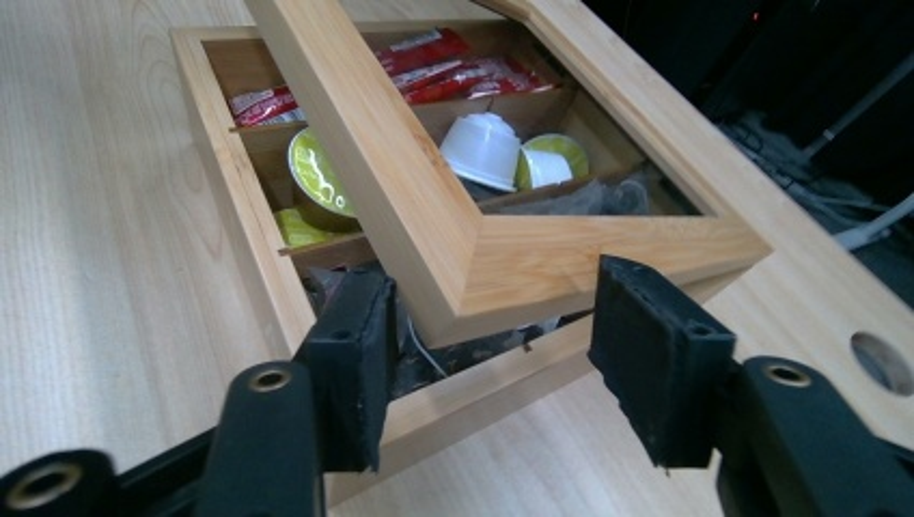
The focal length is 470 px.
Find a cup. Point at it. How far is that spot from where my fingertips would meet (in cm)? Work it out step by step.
Where the fingertips would meet: pixel (493, 285), depth ≈ 11.2 cm
Cup: pixel (481, 145), depth ≈ 24.6 cm
Forward = object depth − fingertip depth = 24.6 − 11.2 = 13.4 cm
Right of the fingertips ≈ 0.5 cm
Down from the fingertips ≈ -6.6 cm
Straight-line distance = √(forward² + right² + down²) = √(13.4² + 0.5² + (-6.6)²) = 14.9 cm
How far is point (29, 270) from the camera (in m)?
0.22
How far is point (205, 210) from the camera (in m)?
0.26
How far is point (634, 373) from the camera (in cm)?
8.1
